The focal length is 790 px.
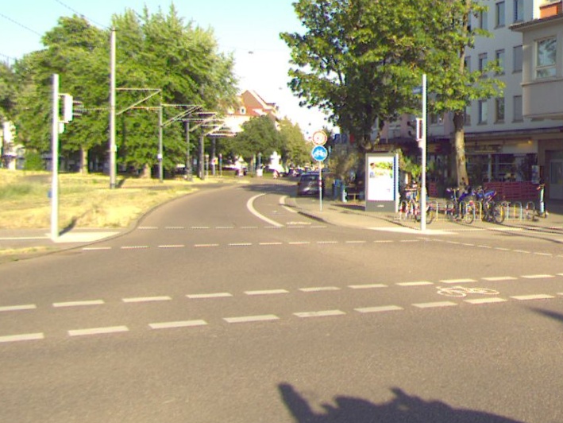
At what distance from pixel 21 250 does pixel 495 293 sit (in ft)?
29.5

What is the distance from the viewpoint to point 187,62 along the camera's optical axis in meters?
75.9

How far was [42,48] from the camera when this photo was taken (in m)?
86.0

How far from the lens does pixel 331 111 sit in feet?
145

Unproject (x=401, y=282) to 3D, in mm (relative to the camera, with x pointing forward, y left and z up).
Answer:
(10624, -1619, -926)

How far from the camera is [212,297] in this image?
9.53 m

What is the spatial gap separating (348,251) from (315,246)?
1.44 m

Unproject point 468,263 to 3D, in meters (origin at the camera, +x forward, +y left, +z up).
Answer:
(12.93, -3.09, -0.85)

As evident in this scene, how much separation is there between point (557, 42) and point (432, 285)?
82.1ft

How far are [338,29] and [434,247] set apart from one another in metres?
26.0

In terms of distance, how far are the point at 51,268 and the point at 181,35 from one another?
220 feet

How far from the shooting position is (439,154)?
54.8 m

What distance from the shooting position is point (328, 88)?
132 ft

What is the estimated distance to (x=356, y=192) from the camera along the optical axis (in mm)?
40149

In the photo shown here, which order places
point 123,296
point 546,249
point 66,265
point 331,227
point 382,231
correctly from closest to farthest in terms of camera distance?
1. point 123,296
2. point 66,265
3. point 546,249
4. point 382,231
5. point 331,227

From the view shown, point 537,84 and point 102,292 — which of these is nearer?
point 102,292

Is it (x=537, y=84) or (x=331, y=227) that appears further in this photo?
(x=537, y=84)

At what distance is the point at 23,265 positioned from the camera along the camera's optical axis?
1345 centimetres

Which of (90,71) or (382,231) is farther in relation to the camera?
(90,71)

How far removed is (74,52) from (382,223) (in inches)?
2319

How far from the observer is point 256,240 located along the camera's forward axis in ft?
59.5

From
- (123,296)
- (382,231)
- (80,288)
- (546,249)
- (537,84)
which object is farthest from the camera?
(537,84)

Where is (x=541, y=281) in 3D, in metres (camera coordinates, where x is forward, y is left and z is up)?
(10.50, -3.57, -0.95)
